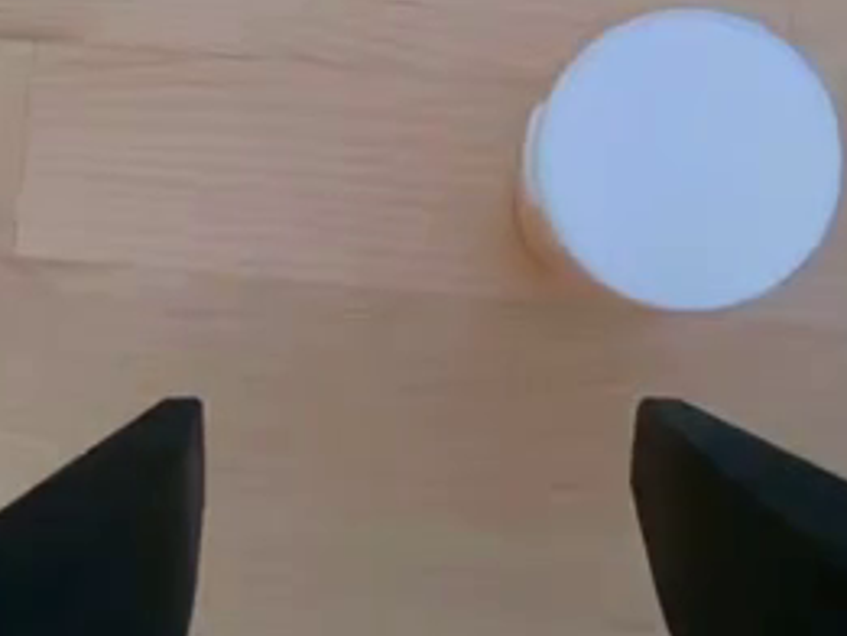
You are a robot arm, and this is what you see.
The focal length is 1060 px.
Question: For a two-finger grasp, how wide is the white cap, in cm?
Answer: 4.5

